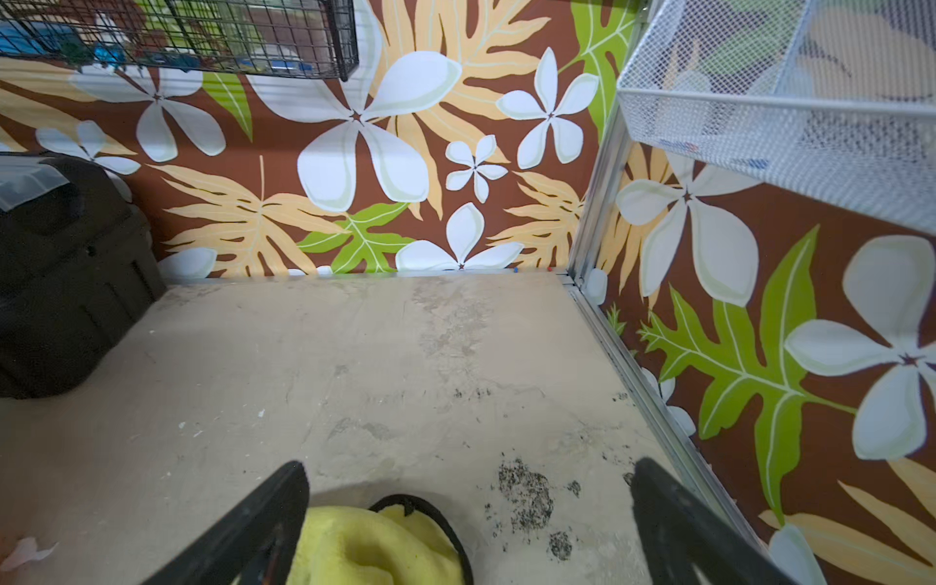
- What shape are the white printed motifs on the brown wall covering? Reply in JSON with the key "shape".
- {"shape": "flower"}
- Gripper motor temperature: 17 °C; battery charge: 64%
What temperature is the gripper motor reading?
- The gripper motor is reading 17 °C.
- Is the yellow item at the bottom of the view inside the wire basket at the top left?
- No, the yellow item is down on the pale surface.
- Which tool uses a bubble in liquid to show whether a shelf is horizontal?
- A spirit level.
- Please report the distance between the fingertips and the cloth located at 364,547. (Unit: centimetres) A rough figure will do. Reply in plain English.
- Distance is 17cm.
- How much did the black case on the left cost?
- Can't tell from the photo.
